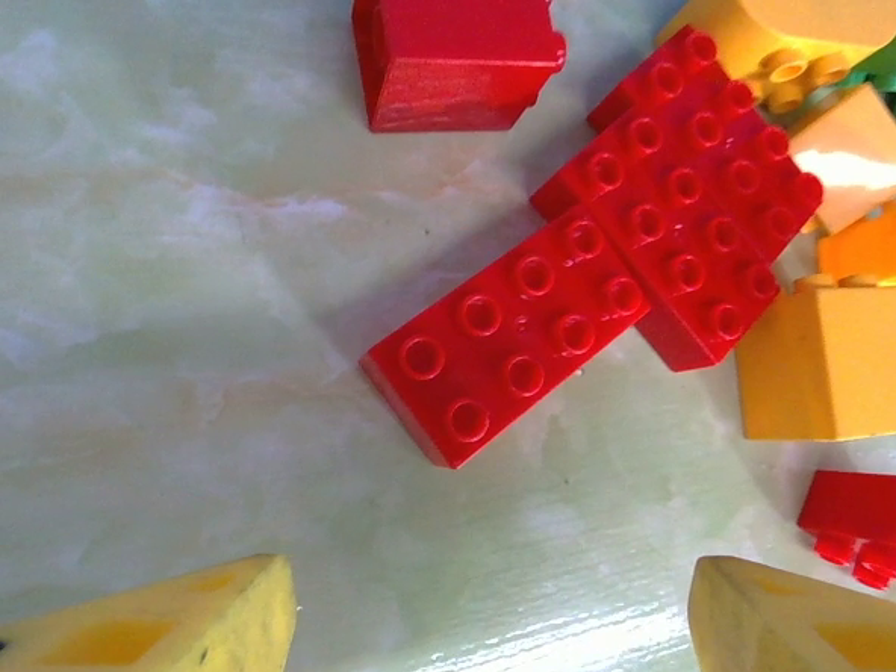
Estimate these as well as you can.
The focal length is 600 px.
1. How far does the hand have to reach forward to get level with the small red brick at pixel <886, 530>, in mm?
Around 45 millimeters to go.
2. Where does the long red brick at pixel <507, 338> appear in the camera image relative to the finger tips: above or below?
The long red brick at pixel <507, 338> appears above the finger tips in the camera image.
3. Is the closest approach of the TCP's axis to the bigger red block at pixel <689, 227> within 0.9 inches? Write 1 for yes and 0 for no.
0
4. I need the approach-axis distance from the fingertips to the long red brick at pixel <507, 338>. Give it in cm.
Close to 4.9 centimeters.
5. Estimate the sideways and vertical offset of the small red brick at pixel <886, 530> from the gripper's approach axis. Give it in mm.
Aligning the claw with the small red brick at pixel <886, 530> in the gripper frame takes 102 millimeters to the right and 40 millimeters down.
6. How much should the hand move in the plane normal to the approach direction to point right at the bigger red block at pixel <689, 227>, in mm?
It's 49 millimeters to the right and 29 millimeters up.
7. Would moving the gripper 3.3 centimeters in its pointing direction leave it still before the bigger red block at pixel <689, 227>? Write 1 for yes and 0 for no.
1
